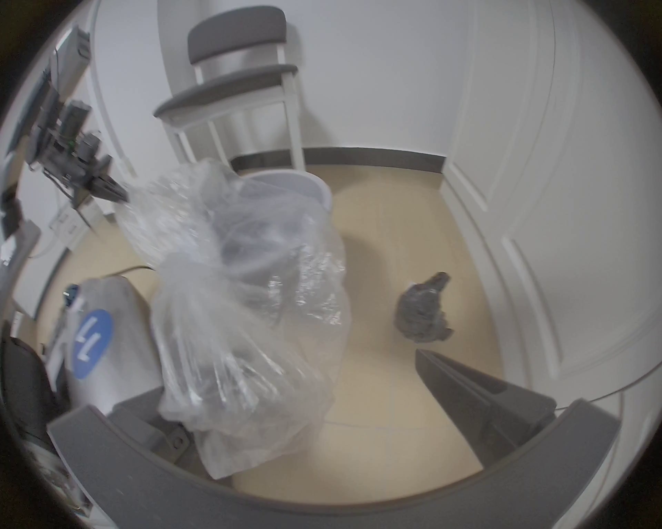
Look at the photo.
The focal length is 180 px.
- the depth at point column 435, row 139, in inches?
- 26.3 inches
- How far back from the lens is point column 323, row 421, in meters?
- 0.250 meters
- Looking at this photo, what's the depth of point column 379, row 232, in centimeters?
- 52.0 centimeters
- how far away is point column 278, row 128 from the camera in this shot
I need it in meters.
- 0.733 meters
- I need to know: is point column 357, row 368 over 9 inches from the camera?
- Yes
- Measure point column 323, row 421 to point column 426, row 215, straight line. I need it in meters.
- 0.644 meters
